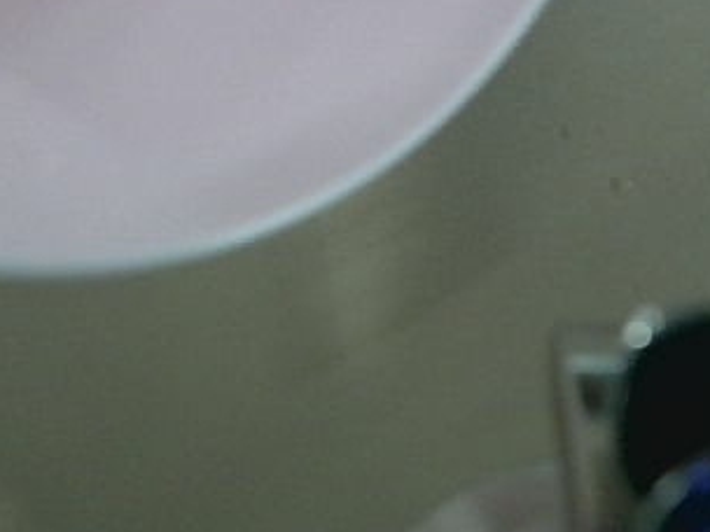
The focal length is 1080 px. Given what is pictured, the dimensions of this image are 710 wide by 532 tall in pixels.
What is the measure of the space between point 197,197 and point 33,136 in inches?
0.59

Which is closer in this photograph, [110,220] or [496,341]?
[110,220]

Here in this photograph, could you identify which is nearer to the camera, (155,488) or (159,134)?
(159,134)

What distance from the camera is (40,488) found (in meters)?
0.260

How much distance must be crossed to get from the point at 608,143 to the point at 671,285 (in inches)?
2.81

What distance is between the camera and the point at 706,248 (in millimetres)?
335

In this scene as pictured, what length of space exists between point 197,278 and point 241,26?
14.7 cm

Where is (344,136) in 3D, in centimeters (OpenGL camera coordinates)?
(-0.1, 1.1, -9.4)

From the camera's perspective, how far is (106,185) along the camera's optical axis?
0.091 metres

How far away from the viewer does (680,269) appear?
335mm

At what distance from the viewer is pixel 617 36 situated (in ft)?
0.878

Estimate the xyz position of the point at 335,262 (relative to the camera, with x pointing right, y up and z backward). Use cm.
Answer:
(-0.5, 0.1, -26.5)

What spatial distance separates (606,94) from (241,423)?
12.7 cm

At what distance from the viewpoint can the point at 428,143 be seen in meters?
0.258

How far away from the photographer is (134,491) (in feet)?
0.901

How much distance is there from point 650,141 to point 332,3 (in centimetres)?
21.0

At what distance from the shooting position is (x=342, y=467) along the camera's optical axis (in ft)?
1.011

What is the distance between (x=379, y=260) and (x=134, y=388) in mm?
65

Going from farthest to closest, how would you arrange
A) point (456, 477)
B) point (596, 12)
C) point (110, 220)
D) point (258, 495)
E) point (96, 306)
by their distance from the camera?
point (456, 477), point (258, 495), point (596, 12), point (96, 306), point (110, 220)

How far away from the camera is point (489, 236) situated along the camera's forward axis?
285 mm

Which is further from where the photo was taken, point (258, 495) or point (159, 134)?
point (258, 495)

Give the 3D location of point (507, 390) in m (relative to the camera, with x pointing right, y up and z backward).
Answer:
(0.046, -0.038, -0.326)

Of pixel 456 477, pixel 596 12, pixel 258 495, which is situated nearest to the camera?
pixel 596 12
